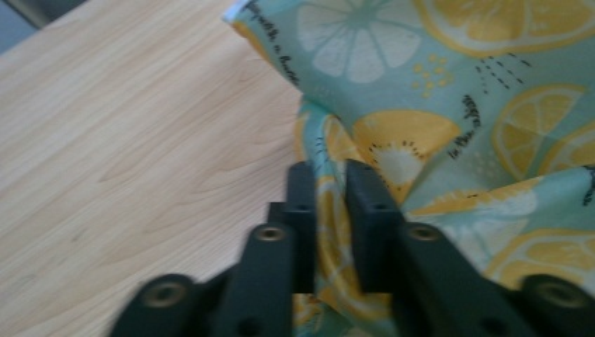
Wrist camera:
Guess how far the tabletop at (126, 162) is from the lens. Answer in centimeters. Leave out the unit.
22.0
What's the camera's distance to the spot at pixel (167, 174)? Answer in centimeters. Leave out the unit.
21.2
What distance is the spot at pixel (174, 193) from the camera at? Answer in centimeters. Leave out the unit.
20.7
